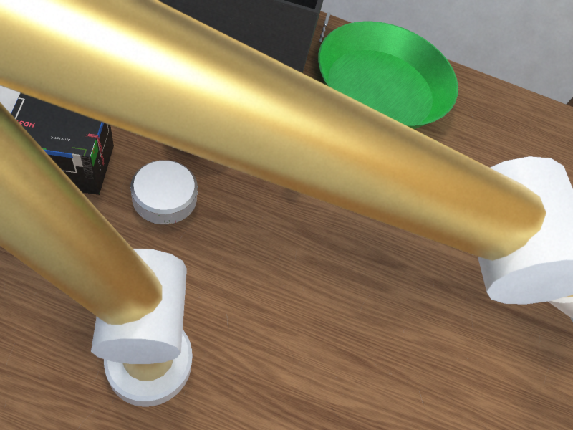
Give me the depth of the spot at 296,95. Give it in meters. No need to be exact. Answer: 0.22 metres
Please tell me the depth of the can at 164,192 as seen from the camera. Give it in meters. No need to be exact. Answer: 0.67 metres
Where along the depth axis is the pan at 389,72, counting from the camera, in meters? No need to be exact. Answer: 0.91 metres
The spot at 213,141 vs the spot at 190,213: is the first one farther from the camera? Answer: no
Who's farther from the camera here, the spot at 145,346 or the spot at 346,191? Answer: the spot at 145,346
